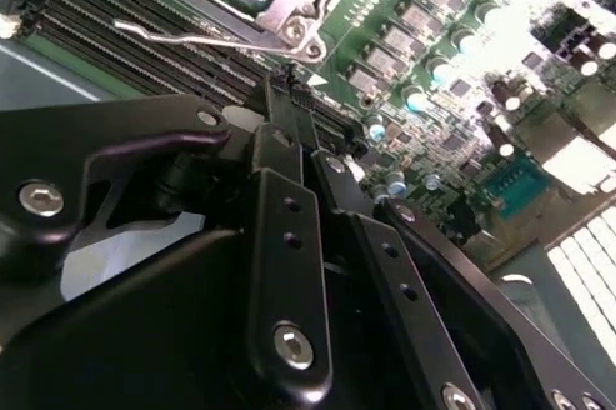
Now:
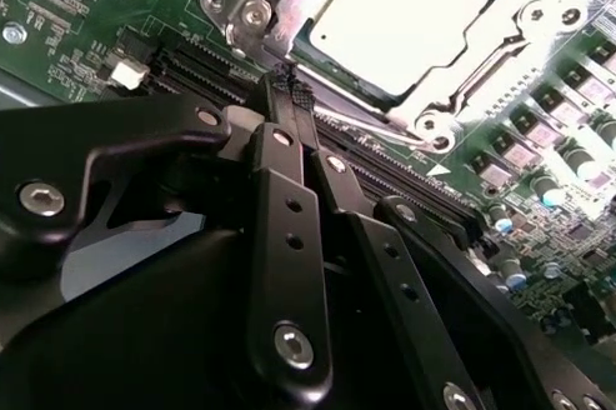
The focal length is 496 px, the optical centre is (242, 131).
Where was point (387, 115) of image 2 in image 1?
[259, 22]
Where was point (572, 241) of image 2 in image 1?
[448, 152]
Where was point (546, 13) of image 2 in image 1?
out of view
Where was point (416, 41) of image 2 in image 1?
out of view
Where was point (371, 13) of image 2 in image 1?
out of view
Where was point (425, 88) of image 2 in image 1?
out of view
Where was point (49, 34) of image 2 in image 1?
out of view
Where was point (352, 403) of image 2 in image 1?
on the gripper
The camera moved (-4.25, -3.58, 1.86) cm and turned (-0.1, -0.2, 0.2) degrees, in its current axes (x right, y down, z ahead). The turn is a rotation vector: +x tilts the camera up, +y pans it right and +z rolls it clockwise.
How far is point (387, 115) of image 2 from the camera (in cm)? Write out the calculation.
In image 1: (259, 22)
Lens distortion: small
Without the rotation = (259, 22) rotated by (0.1, 0.2, -0.2) degrees = (260, 21)
Shift in x = 260 − 387 = -127 px
Pixels from centre = 260 − 242 = 18 px
Depth = (focal length × move right − pixels from centre × move ahead) ÷ shift = (496 × (-4.25) − 18 × 1.86) ÷ (-127) = (-2108 − 33.48) ÷ (-127) = -2141.48 ÷ (-127) = 16.9 cm
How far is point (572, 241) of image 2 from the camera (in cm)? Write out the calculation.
In image 1: (448, 152)
Lens distortion: small
Without the rotation = (448, 152) rotated by (0.1, 0.2, -0.2) degrees = (450, 150)
Shift in x = 450 − 572 = -122 px
Pixels from centre = 450 − 242 = 208 px
Depth = (focal length × move right − pixels from centre × move ahead) ÷ shift = (496 × (-4.25) − 208 × 1.86) ÷ (-122) = (-2108 − 386.88) ÷ (-122) = -2494.88 ÷ (-122) = 20.4 cm
